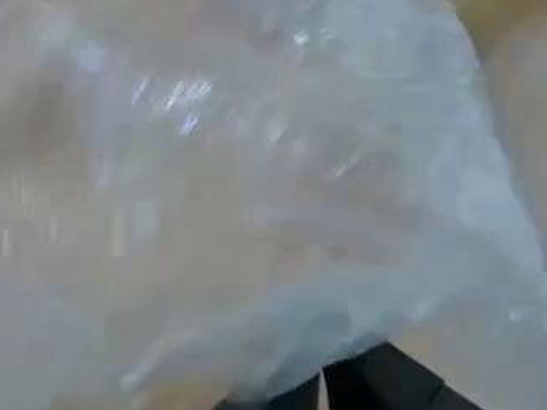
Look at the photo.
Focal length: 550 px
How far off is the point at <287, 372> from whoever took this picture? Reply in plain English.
The depth of the point at <287, 372> is 7.7 cm.
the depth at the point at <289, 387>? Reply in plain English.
The estimated depth of the point at <289, 387> from the camera is 7.1 cm.
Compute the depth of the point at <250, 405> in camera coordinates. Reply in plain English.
The distance between the lens and the point at <250, 405> is 6.6 cm.
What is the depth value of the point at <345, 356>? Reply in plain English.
In camera coordinates, the point at <345, 356> has a depth of 8.6 cm.
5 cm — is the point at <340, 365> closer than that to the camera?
No
